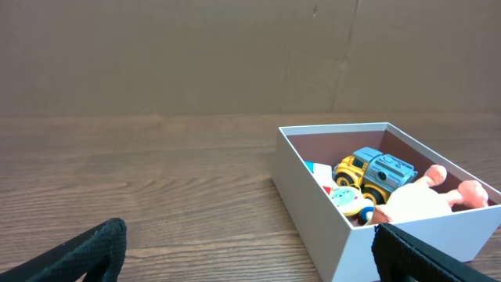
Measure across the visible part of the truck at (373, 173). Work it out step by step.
Actual span ≈ 6.3 cm
Opposite edges: (363, 194), (384, 154)
Span in pixels = √((384 - 363)² + (194 - 154)²) = 45 px
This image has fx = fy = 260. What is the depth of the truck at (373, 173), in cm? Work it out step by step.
Distance = focal length × actual span / span in pixels = 260 × 6.3 / 45 = 36.4 cm
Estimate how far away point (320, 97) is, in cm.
64.9
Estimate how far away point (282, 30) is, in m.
0.547
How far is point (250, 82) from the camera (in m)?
0.589
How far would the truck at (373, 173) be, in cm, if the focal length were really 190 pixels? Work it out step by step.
Distance = focal length × actual span / span in pixels = 190 × 6.3 / 45 = 26.6 cm
